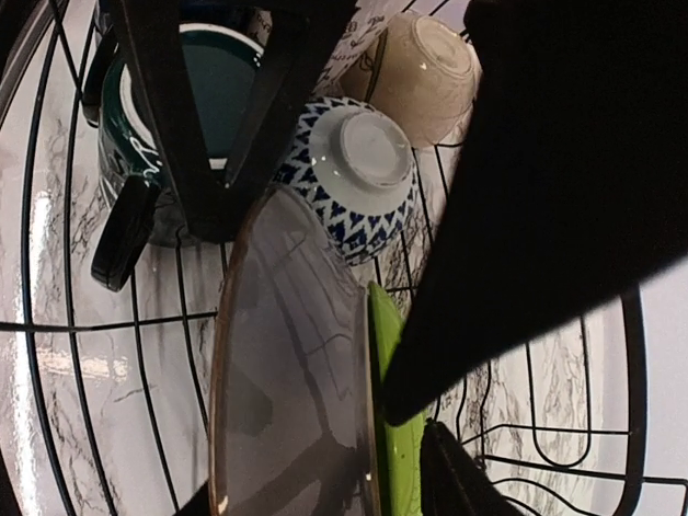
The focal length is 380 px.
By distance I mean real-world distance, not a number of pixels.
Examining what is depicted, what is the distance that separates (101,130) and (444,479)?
0.157 metres

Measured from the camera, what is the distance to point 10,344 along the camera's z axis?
15.3 centimetres

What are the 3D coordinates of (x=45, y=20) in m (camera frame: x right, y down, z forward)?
(-0.223, -0.178, 0.180)

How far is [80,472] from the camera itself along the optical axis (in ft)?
0.518

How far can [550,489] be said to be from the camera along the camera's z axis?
35.6cm

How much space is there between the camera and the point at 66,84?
188 mm

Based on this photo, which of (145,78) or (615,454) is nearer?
(145,78)

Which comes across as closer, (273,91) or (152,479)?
(273,91)

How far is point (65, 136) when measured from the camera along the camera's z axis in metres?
0.185

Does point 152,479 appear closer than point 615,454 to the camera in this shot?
Yes

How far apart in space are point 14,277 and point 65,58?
15.5cm

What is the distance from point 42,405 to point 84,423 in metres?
0.028

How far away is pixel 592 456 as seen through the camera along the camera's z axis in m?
0.415

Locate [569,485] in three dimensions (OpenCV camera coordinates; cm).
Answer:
(30.1, 30.3, 37.7)

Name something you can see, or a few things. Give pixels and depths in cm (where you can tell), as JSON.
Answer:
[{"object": "grey plate", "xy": [290, 367]}, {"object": "blue-patterned bowl", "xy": [350, 180], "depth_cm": 20.0}, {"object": "tan mug", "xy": [426, 65], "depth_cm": 23.6}]

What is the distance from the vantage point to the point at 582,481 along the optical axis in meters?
0.396

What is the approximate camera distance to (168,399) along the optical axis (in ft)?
0.642

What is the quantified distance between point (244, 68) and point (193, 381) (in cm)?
17.4
